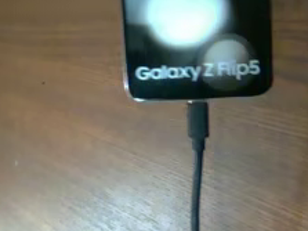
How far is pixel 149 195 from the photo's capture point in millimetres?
325

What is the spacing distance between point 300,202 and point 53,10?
294 millimetres

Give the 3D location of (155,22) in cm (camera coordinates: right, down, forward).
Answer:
(0.0, -4.5, 21.7)

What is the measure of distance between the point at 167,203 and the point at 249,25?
0.476 feet

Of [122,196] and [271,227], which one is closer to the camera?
[271,227]

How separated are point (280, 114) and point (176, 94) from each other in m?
0.06

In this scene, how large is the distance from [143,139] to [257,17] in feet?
0.47

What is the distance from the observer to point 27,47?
1.544ft

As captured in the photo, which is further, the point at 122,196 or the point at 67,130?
the point at 67,130

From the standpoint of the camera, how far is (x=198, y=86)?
220 mm

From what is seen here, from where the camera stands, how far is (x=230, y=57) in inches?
8.51

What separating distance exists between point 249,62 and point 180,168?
109mm

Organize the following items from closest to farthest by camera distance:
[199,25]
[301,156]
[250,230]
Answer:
[199,25] < [301,156] < [250,230]

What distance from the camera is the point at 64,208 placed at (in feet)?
1.34

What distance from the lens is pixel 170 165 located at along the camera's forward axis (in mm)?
311

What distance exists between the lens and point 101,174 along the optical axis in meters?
0.37

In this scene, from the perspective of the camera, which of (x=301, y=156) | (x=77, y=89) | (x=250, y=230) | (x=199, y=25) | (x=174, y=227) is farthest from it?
(x=77, y=89)

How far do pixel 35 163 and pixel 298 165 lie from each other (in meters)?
0.28

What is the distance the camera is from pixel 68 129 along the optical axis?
0.41m

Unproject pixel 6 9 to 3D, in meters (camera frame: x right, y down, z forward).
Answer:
(-0.178, -0.128, 0.514)

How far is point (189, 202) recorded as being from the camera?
29.8 cm

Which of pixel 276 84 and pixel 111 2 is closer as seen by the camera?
pixel 276 84

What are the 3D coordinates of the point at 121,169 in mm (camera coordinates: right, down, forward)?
(-27, 41, 349)
